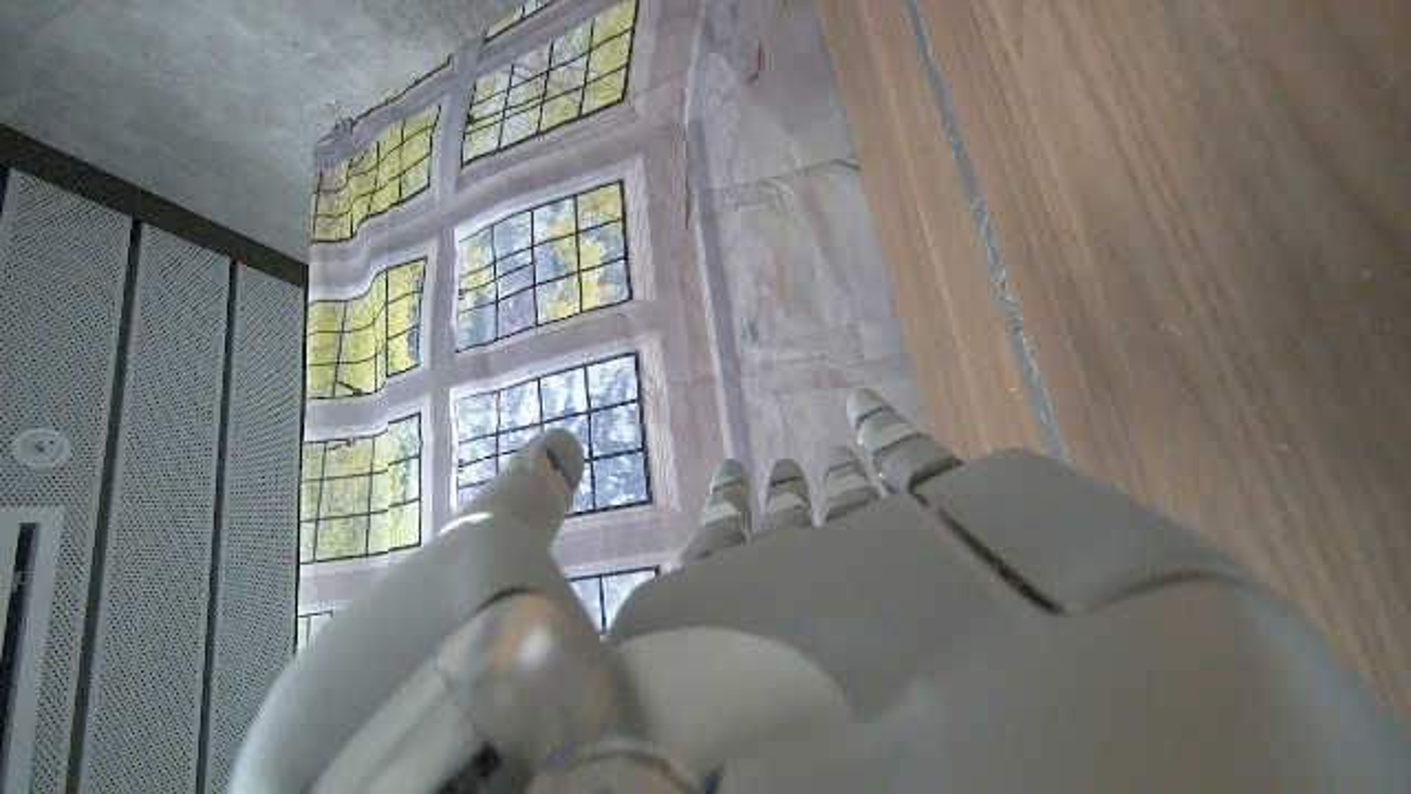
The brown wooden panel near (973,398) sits 34.8 cm from the camera.
